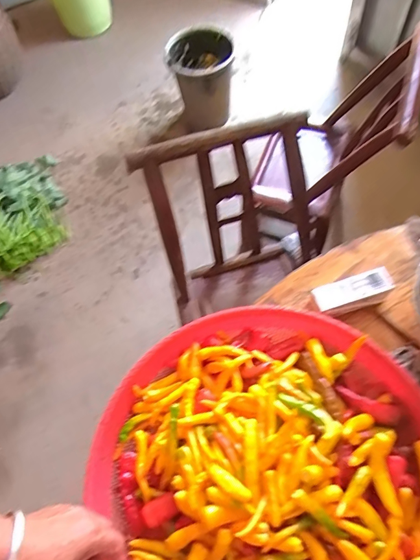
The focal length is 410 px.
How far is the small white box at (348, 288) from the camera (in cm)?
66.0
